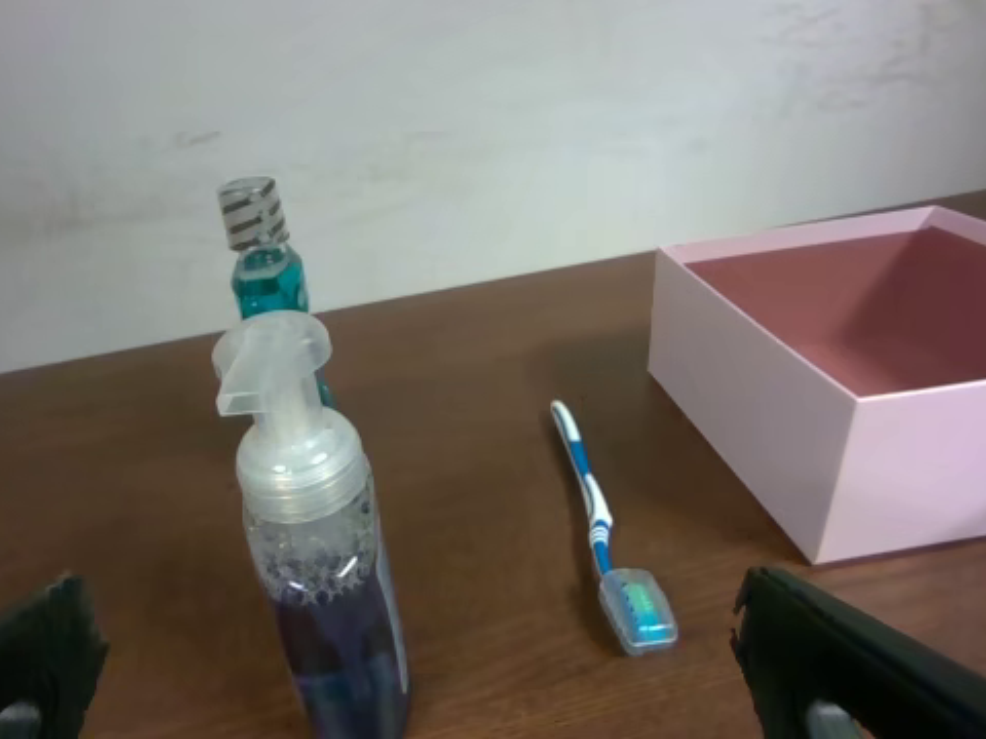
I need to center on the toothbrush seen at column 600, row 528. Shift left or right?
I'm going with right.
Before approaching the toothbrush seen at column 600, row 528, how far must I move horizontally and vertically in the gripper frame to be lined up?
In the gripper's own frame, pointing the fingers straight at the toothbrush seen at column 600, row 528 calls for a shift of 8.8 cm to the right and 14.7 cm down.
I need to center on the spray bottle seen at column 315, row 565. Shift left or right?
I'm going with left.
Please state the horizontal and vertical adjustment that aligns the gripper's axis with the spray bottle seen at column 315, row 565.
It's 3.1 cm to the left and 6.2 cm down.
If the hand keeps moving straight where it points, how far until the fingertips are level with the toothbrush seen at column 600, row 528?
It's 19.8 cm.
